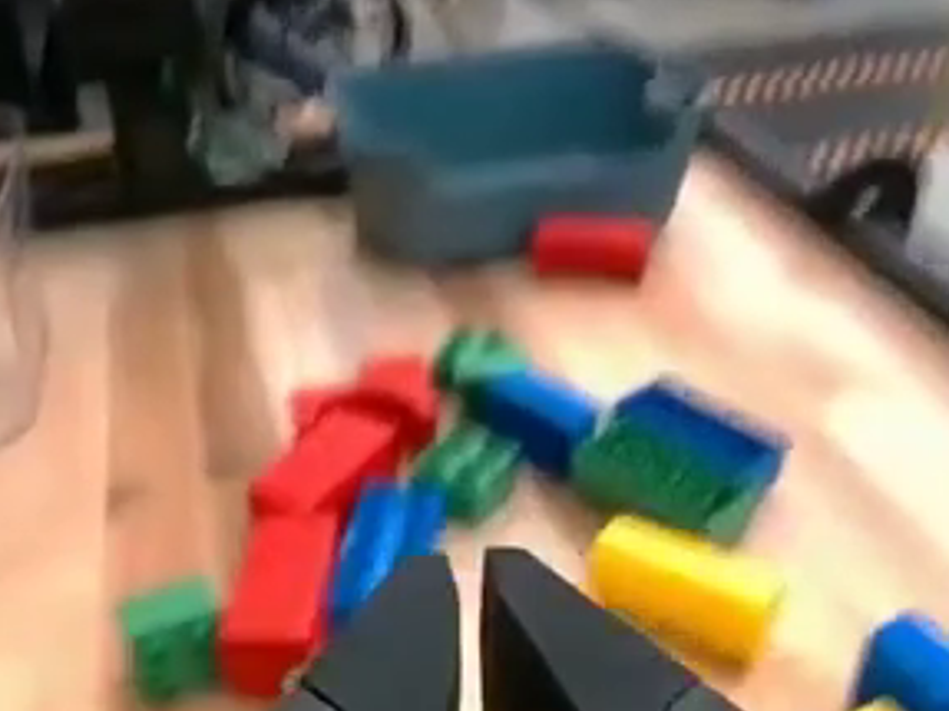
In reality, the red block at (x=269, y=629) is 1.2 inches wide.
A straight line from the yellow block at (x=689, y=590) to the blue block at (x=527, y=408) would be 4.4 inches long.
